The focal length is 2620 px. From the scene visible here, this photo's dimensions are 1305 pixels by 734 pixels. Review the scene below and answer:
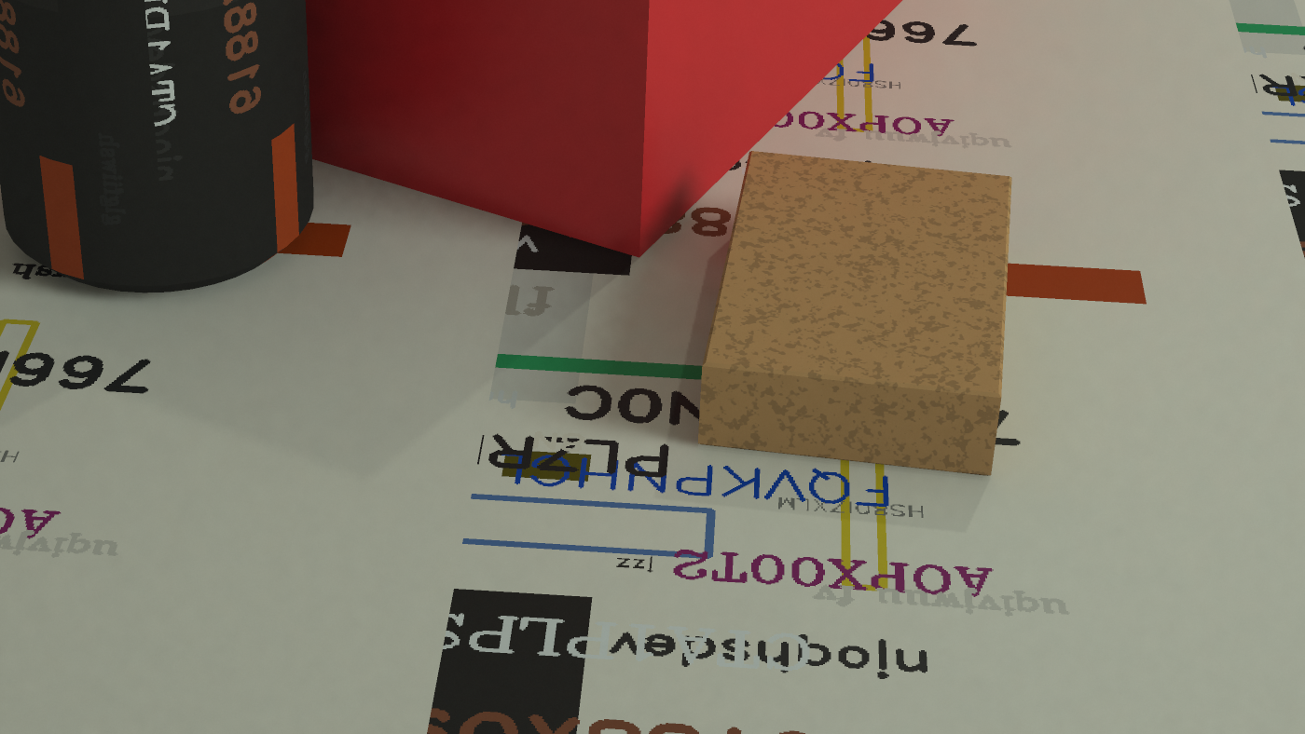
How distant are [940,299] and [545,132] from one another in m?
0.13

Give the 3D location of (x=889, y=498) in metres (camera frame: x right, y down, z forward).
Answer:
(0.059, 0.033, 0.656)

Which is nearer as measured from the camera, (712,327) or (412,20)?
(712,327)

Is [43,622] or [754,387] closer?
[43,622]

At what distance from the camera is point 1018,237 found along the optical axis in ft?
2.51

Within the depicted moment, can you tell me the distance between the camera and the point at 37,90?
688 mm

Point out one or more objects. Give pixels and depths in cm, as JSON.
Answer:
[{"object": "box", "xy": [861, 315], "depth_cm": 67.8}]

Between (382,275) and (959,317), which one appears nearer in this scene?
(959,317)

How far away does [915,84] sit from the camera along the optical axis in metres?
0.84

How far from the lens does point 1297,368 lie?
0.71 m

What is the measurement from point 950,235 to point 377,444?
168mm

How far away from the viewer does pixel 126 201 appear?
2.294 feet

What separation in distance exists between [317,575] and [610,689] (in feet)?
0.26

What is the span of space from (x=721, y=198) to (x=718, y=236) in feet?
0.07

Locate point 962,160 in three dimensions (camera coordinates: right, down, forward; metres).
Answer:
(0.095, -0.063, 0.801)

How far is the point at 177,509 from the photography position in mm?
641

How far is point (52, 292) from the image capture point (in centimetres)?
72.1

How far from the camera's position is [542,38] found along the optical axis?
28.51 inches
